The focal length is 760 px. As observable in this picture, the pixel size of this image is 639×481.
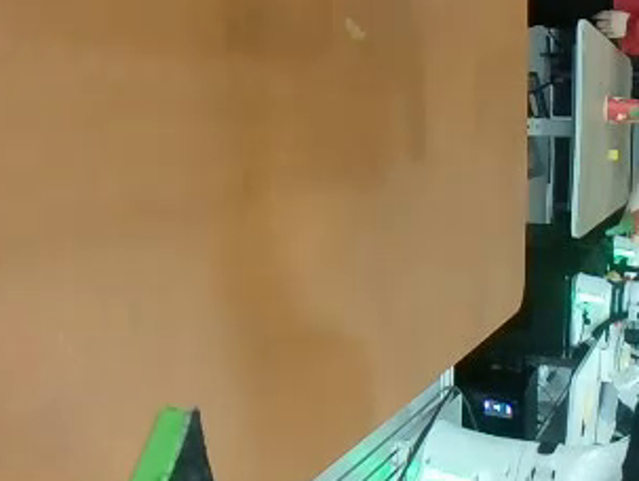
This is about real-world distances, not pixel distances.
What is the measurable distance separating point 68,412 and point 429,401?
2.481 ft

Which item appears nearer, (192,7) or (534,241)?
(192,7)

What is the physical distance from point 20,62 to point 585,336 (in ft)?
6.668

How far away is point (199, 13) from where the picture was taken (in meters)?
0.457

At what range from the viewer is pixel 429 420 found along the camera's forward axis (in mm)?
1081

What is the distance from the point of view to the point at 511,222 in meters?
1.139

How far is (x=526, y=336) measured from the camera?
216.4 cm

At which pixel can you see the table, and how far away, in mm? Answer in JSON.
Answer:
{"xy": [51, 117], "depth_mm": 365}

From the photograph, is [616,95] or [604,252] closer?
[604,252]

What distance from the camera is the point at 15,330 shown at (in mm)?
356

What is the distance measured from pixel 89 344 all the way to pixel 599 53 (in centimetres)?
211.0

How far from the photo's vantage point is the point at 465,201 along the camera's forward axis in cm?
92.6

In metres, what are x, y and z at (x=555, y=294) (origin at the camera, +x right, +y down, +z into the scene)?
(0.652, 0.153, 2.049)

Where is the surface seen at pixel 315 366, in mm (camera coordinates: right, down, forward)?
(-5, 104, 629)

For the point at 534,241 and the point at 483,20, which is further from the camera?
the point at 534,241

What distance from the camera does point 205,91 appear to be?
471 millimetres

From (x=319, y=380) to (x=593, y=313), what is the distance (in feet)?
5.431

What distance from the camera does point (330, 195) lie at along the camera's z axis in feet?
2.060
